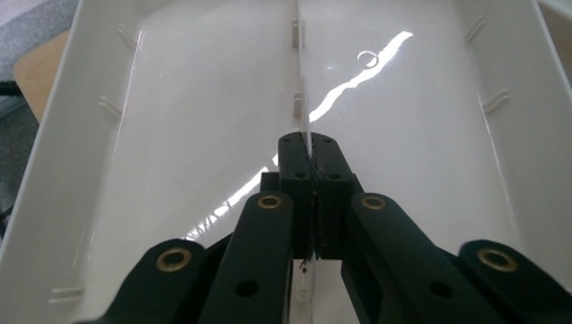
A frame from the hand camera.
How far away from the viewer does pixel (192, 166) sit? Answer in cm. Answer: 18.2
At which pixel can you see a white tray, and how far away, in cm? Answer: (167, 135), 19.0 centimetres
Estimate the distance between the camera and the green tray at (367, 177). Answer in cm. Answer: Not visible
